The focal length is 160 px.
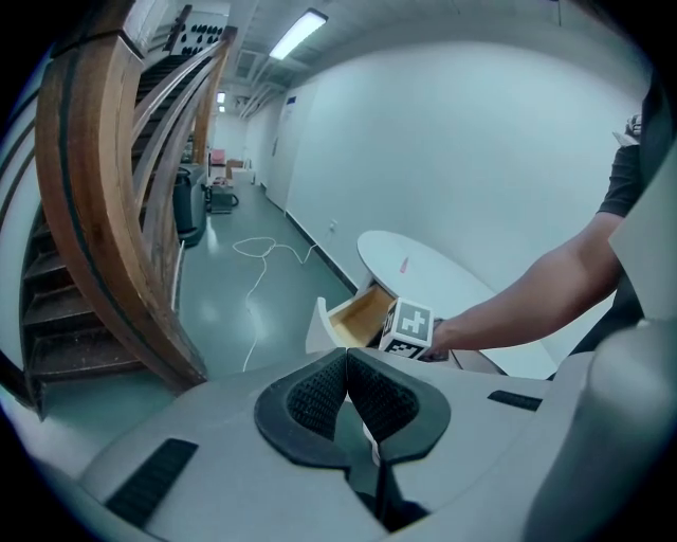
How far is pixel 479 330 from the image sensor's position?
0.196 m

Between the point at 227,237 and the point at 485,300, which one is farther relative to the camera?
the point at 227,237

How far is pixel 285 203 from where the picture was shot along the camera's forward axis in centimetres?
233.5

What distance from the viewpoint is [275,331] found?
0.933 metres

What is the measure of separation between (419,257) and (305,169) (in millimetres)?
1879

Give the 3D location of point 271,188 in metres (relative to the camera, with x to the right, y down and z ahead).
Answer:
(-1.357, -1.525, 2.676)

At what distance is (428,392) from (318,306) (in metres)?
0.314

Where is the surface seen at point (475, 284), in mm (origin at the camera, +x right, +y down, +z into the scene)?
(608, 66, 615)

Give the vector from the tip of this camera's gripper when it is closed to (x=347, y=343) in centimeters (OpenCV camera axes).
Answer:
(0.5, 18.1, 37.2)

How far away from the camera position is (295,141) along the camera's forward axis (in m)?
1.867

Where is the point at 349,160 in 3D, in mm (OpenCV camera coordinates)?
(53, -956, 1236)

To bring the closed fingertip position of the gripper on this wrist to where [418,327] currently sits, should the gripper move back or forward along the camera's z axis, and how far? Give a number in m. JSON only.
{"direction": "forward", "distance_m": 0.112}

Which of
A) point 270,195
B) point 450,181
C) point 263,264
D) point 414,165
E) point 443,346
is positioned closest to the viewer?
point 443,346

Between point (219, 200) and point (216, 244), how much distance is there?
0.835m

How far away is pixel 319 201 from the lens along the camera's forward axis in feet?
5.430

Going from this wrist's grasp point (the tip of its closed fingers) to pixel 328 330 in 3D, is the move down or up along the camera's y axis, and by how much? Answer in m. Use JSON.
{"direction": "down", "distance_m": 0.067}

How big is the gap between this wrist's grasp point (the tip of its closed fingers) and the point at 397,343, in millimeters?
146

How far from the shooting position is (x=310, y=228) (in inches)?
73.83

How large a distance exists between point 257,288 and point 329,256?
0.777 meters

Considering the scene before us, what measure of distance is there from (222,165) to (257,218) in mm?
4492

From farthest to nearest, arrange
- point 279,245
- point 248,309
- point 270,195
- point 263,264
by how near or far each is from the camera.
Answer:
point 270,195 → point 279,245 → point 263,264 → point 248,309

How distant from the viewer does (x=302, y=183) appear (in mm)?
1894

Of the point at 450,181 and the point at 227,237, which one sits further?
the point at 227,237

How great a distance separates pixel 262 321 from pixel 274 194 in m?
2.461

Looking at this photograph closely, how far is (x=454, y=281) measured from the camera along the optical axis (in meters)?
0.550

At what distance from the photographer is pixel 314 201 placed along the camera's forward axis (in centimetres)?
173.0
